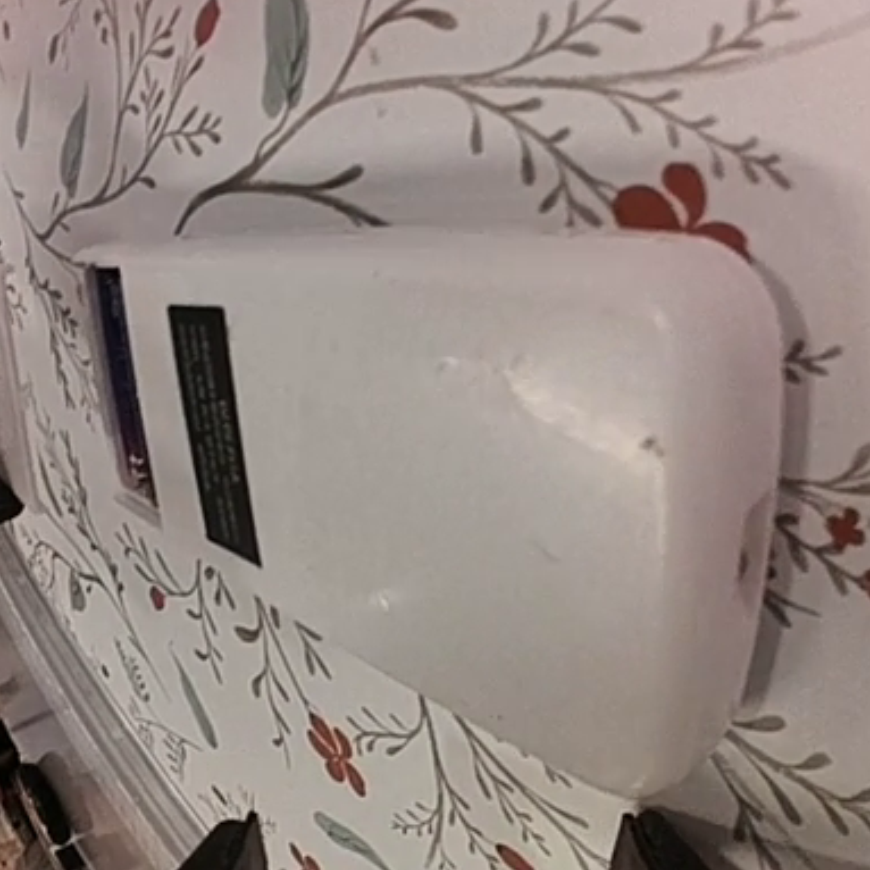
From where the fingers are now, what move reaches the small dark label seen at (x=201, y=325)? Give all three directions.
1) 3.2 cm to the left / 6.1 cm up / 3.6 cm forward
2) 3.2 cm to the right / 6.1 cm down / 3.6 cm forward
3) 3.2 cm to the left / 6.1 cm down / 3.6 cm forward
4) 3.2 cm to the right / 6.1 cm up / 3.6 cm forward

1)

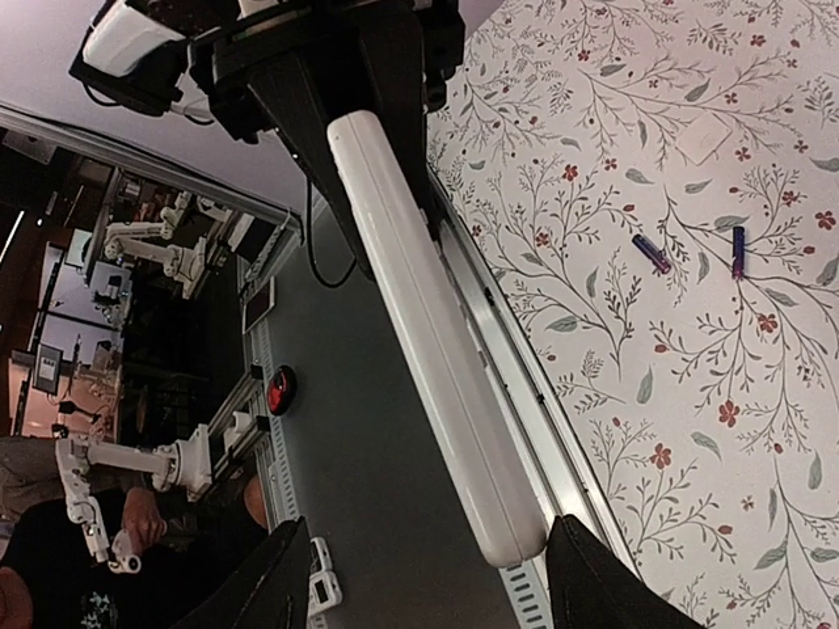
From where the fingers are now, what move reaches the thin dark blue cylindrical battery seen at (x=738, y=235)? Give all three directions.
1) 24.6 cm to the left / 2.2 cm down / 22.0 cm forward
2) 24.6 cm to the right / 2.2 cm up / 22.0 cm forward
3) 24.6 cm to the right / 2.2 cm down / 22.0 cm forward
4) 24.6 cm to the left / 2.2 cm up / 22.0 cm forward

2)

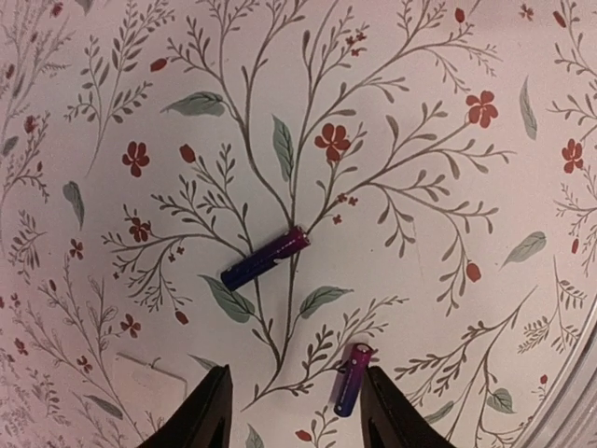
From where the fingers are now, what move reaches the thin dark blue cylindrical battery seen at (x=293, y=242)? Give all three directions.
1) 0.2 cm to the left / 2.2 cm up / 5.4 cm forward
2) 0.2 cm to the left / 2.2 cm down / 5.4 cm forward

1)

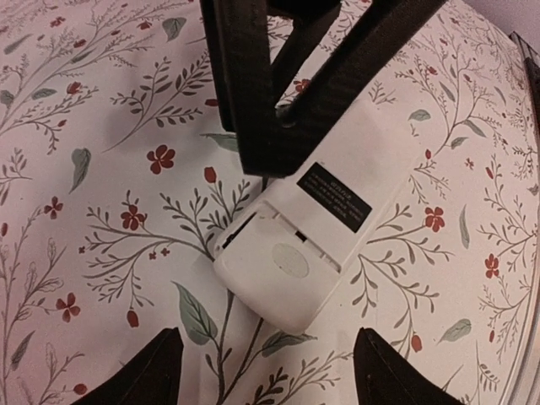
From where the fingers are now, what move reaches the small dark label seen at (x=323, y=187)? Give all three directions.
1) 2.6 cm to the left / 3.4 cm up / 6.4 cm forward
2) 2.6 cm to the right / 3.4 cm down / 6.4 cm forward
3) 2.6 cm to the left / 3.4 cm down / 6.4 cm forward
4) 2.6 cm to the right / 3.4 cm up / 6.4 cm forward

4)

